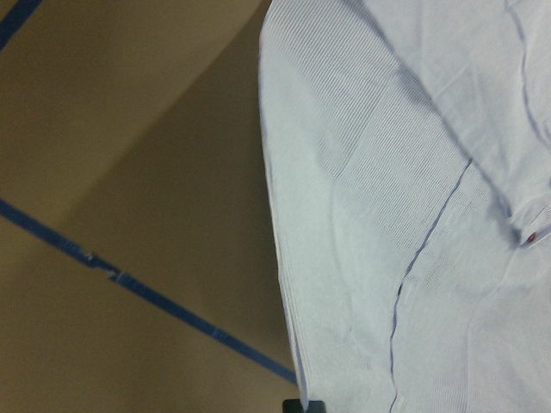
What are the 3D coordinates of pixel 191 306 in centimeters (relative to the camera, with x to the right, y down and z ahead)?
(-7.2, 8.4, 34.2)

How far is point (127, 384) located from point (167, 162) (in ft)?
0.612

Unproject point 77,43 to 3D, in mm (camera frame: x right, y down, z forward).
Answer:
(-136, -114, 274)

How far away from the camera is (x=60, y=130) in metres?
0.281

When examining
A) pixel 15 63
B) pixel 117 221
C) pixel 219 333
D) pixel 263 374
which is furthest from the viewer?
pixel 263 374

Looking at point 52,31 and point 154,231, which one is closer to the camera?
point 52,31

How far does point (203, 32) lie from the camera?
0.301 m

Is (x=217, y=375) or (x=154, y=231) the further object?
(x=217, y=375)

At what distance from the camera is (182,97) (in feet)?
1.003

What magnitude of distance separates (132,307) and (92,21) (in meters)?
0.214

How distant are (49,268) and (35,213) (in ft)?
0.135

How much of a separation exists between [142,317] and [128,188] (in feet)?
0.353

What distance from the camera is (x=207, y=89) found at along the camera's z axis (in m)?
0.311

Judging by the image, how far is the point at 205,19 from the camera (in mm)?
300

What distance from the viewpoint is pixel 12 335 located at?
29.3 centimetres

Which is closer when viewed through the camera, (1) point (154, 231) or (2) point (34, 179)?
(2) point (34, 179)

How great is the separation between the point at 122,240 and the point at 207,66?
149 millimetres

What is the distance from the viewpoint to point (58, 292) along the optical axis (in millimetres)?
299

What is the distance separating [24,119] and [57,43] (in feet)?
0.183

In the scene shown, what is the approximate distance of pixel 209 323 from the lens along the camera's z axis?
13.81 inches

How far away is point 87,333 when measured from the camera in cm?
31.3

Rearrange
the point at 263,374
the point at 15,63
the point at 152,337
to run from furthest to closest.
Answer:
the point at 263,374, the point at 152,337, the point at 15,63

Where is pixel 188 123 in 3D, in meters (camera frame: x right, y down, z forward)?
(-0.067, -0.066, 0.311)
